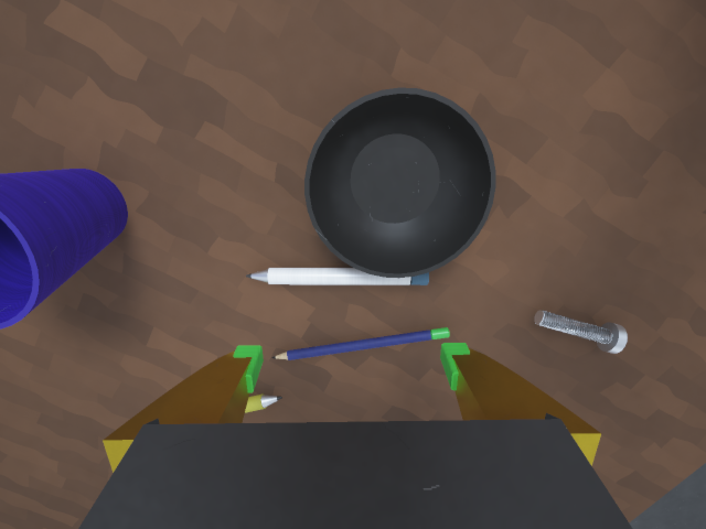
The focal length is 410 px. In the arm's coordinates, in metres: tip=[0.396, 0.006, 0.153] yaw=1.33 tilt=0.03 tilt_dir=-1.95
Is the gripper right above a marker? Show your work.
Marker: pixel (332, 277)
Where the gripper would land: (355, 251)
Error right in the picture ≈ -0.016 m
Error up in the picture ≈ -0.015 m
Picture right, in the arm's axes = (cos(yaw), sin(yaw)) = (cos(1.33), sin(1.33)) = (0.238, 0.971)
Picture up, in the arm's axes = (-sin(yaw), cos(yaw)) = (-0.971, 0.238)
Move = error right × picture right + error up × picture up = -0.016 × (0.238, 0.971) + (-0.015) × (-0.971, 0.238) = (0.011, -0.019) m
Target = tip + move = (0.396, 0.006) + (0.011, -0.019) = (0.407, -0.013) m
Distance to move = √(0.011² + (-0.019)²) = 0.022 m
Lined up (within 0.02 m)? 0.022 ≥ 0.02, so no
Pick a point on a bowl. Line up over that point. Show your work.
Bowl: pixel (399, 182)
Where the gripper would land: (355, 251)
Error right in the picture ≈ 0.031 m
Error up in the picture ≈ 0.051 m
Picture right, in the arm's axes = (cos(yaw), sin(yaw)) = (cos(1.33), sin(1.33)) = (0.238, 0.971)
Picture up, in the arm's axes = (-sin(yaw), cos(yaw)) = (-0.971, 0.238)
Move = error right × picture right + error up × picture up = 0.031 × (0.238, 0.971) + 0.051 × (-0.971, 0.238) = (-0.042, 0.042) m
Target = tip + move = (0.396, 0.006) + (-0.042, 0.042) = (0.354, 0.048) m
Distance to move = √((-0.042)² + 0.042²) = 0.059 m
Lined up before moving (within 0.02 m)? 0.059 ≥ 0.02, so no
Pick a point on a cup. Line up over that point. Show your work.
Cup: pixel (52, 231)
Where the gripper would land: (355, 251)
Error right in the picture ≈ -0.154 m
Error up in the picture ≈ 0.043 m
Picture right, in the arm's axes = (cos(yaw), sin(yaw)) = (cos(1.33), sin(1.33)) = (0.238, 0.971)
Picture up, in the arm's axes = (-sin(yaw), cos(yaw)) = (-0.971, 0.238)
Move = error right × picture right + error up × picture up = -0.154 × (0.238, 0.971) + 0.043 × (-0.971, 0.238) = (-0.078, -0.139) m
Target = tip + move = (0.396, 0.006) + (-0.078, -0.139) = (0.318, -0.133) m
Distance to move = √((-0.078)² + (-0.139)²) = 0.159 m
Lined up before moving (within 0.02 m)? 0.159 ≥ 0.02, so no
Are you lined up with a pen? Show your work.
Pen: pixel (364, 344)
Where the gripper would land: (355, 251)
Error right in the picture ≈ 0.007 m
Error up in the picture ≈ -0.076 m
Picture right, in the arm's axes = (cos(yaw), sin(yaw)) = (cos(1.33), sin(1.33)) = (0.238, 0.971)
Picture up, in the arm's axes = (-sin(yaw), cos(yaw)) = (-0.971, 0.238)
Move = error right × picture right + error up × picture up = 0.007 × (0.238, 0.971) + (-0.076) × (-0.971, 0.238) = (0.075, -0.011) m
Target = tip + move = (0.396, 0.006) + (0.075, -0.011) = (0.471, -0.005) m
Distance to move = √(0.075² + (-0.011)²) = 0.076 m
Lined up (within 0.02 m)? 0.076 ≥ 0.02, so no
